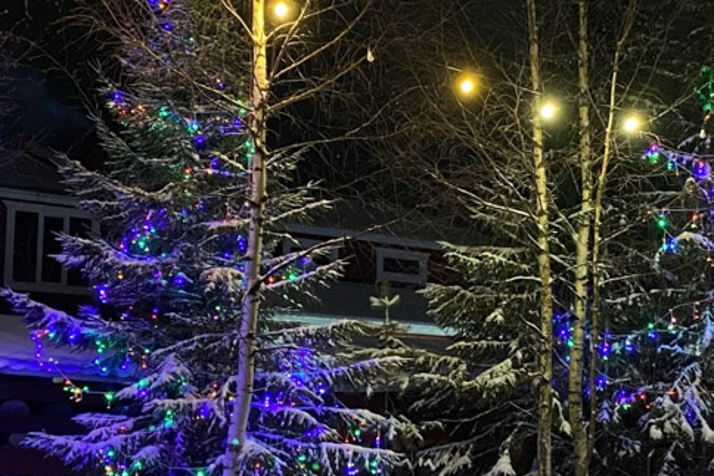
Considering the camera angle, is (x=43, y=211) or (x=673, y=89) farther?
(x=43, y=211)

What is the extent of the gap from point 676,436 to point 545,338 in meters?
2.58

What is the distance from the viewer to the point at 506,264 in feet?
47.2

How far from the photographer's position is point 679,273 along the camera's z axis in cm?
1551

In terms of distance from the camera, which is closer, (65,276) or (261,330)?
(261,330)

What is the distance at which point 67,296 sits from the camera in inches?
818

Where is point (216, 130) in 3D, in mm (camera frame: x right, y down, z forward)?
(-1437, -1095, 12311)

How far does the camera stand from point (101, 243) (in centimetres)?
1204

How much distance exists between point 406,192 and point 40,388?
23.6 ft

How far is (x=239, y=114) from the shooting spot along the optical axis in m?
11.9

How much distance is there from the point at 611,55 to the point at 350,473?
6696 millimetres

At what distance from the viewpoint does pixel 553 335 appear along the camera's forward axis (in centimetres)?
1439

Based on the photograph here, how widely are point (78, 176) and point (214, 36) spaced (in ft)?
6.71

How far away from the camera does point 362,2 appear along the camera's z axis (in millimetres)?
12522

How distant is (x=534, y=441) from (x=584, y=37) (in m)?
4.97

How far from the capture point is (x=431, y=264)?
23.2 meters

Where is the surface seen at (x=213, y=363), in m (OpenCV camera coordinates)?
(-1.48, 1.30, 12.28)

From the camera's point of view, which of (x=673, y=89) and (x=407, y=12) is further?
(x=673, y=89)

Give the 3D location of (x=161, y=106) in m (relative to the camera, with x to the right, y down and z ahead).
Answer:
(-1.95, -1.31, 12.05)

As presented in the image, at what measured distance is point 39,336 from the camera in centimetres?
1210

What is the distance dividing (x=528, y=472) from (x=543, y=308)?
2.41 m

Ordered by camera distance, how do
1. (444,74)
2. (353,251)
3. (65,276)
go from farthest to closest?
(353,251), (65,276), (444,74)

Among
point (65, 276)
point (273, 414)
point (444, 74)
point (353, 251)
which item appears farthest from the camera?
point (353, 251)
